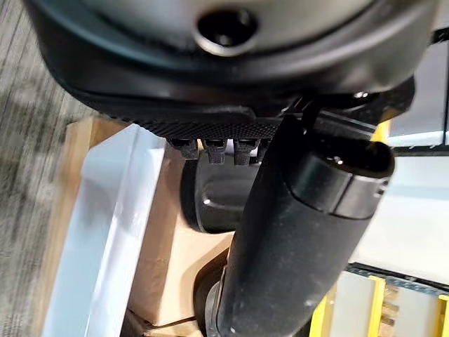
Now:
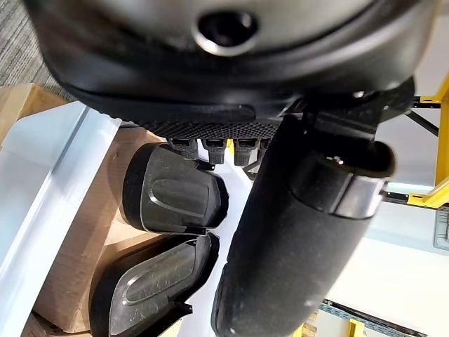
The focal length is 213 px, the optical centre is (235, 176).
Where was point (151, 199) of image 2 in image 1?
[205, 202]
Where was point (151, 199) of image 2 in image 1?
[205, 203]
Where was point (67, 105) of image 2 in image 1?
[122, 131]
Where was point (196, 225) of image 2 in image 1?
hidden
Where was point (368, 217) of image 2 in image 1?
on the gripper
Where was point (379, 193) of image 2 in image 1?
on the gripper
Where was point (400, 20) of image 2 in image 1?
on the gripper
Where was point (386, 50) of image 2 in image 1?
on the gripper
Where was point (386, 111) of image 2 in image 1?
on the gripper
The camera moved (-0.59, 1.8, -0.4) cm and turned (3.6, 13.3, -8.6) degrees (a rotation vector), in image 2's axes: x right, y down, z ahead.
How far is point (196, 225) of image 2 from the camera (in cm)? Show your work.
Match in image 1: hidden, so can't triangulate
Estimated depth ≈ 41.3 cm
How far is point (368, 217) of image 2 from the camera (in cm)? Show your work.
Match in image 1: it moves with the camera, so can't triangulate
Estimated depth ≈ 6.3 cm
